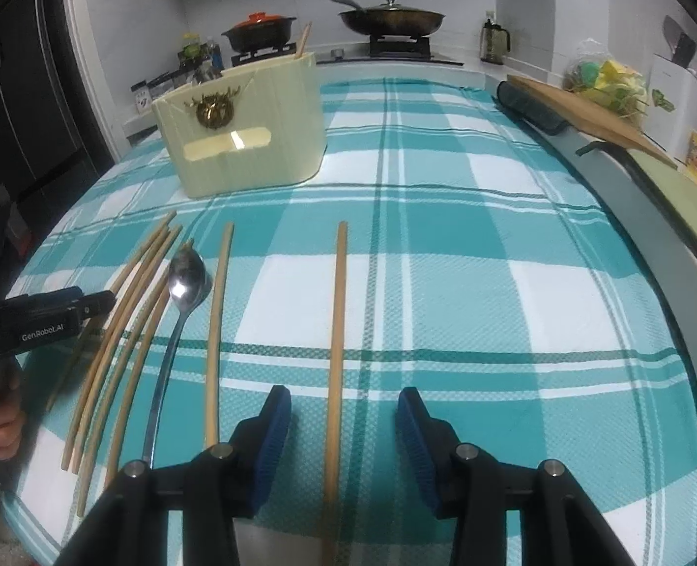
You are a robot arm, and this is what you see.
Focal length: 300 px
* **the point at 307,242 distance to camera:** 0.22 meters
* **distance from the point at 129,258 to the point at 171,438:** 0.20 meters
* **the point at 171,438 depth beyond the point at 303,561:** 0.04 meters
